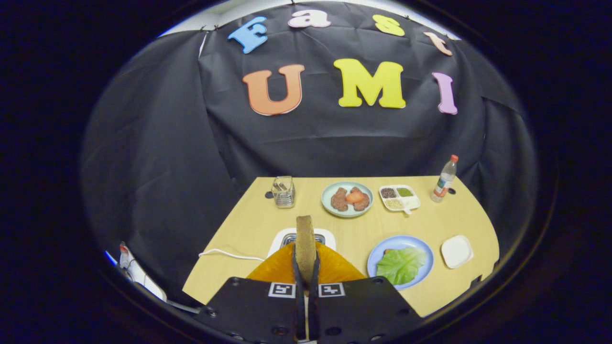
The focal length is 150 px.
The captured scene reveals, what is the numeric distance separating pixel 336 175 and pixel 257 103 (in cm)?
61.7

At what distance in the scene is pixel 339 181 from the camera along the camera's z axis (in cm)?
71.0

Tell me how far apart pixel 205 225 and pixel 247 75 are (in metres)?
0.951

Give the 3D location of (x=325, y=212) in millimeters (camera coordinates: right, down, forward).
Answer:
(54, 154, 541)

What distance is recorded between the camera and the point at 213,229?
0.724 meters

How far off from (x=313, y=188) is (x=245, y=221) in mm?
331

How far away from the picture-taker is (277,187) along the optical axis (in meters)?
0.538

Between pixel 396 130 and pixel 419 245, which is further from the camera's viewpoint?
pixel 396 130

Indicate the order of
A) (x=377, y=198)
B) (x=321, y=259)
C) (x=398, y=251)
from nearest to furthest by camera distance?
(x=321, y=259) → (x=398, y=251) → (x=377, y=198)

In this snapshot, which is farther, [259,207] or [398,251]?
[259,207]

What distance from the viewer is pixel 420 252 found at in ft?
0.959

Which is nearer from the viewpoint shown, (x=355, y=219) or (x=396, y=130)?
(x=355, y=219)

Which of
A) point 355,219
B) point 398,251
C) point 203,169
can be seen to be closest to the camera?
point 398,251

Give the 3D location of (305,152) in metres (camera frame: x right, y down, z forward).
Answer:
(-0.026, -0.135, 0.798)

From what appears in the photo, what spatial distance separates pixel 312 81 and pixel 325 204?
25.30 inches

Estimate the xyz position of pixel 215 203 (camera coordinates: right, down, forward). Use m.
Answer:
(-0.544, 0.188, 0.749)

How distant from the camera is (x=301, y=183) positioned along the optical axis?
28.40 inches

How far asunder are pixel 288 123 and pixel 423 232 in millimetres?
797

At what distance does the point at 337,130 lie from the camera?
0.731 metres

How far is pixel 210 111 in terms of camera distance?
0.621 m

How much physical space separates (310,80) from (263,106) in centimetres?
27.9

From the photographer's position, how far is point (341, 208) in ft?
1.760

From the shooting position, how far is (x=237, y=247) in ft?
1.324
